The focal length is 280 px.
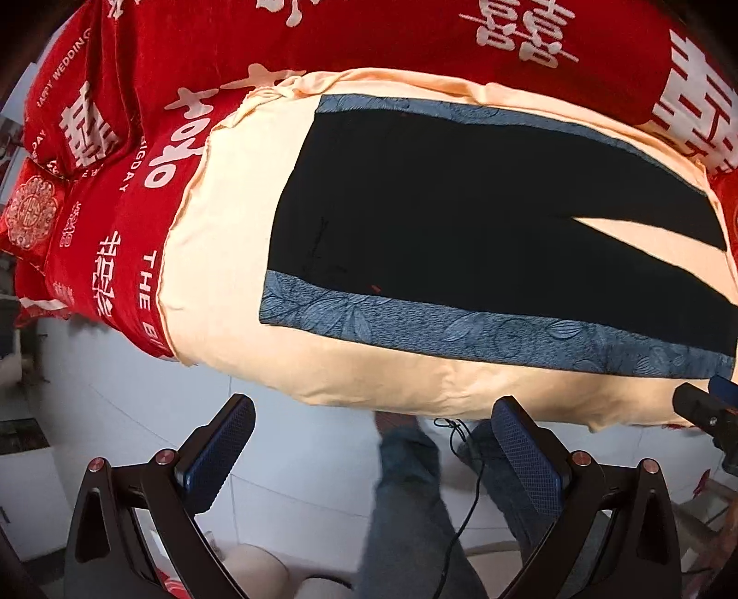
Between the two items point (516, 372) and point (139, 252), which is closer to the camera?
point (516, 372)

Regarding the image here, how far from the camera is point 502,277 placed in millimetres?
283

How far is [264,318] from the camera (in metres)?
0.324

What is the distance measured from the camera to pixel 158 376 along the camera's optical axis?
0.988 meters

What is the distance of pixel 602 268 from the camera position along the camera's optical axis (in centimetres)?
26.0

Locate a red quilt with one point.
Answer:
(139, 92)

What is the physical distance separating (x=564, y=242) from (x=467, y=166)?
0.155 metres

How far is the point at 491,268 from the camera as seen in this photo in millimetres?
286

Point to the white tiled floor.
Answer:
(300, 461)

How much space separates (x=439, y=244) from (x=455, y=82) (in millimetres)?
328

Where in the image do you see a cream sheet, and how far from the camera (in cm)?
(222, 221), 36.1 cm

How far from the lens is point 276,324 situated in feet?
1.074

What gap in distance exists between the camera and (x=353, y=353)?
33.0 cm

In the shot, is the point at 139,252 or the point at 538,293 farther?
the point at 139,252

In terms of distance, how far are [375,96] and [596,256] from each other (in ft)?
1.302

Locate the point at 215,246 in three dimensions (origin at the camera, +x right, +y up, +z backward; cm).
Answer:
(-22.4, 9.8, -35.8)

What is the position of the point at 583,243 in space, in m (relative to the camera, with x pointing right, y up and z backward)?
(0.264, 0.088, -0.270)

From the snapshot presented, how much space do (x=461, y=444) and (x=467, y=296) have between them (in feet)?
2.336

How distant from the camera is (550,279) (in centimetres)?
27.2
